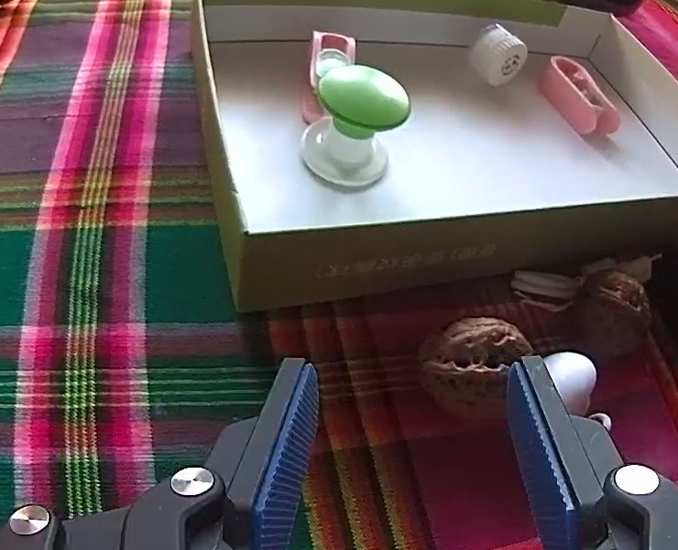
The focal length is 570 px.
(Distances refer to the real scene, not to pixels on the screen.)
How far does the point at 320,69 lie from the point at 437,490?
0.499 ft

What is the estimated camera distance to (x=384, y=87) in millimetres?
185

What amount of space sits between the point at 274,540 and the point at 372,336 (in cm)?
9.4

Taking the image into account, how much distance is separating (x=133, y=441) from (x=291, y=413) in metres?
0.06

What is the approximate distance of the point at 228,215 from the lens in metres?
0.15

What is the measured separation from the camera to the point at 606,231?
0.612ft

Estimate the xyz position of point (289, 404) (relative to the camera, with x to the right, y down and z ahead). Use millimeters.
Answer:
(-9, 24, 104)

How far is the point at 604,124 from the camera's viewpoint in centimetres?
25.4

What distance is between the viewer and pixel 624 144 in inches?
10.18

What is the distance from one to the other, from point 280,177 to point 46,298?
9.1cm

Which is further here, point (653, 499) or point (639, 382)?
point (639, 382)

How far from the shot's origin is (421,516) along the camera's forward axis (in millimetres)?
138

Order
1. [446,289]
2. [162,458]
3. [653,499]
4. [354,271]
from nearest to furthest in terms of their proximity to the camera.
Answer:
[653,499] → [162,458] → [354,271] → [446,289]

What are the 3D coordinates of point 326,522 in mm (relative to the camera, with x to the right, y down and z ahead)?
(-4, 63, 134)

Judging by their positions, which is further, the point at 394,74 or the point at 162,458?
the point at 394,74

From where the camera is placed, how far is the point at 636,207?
0.584 feet

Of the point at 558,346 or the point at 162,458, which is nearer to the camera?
the point at 162,458

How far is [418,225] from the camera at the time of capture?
148 mm

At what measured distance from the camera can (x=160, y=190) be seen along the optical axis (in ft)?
0.61

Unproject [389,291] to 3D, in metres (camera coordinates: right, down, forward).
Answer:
(0.016, 0.005, 0.173)

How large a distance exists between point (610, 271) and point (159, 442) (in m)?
0.15

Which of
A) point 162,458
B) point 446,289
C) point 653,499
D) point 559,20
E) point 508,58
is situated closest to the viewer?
point 653,499

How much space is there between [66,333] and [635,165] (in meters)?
0.26
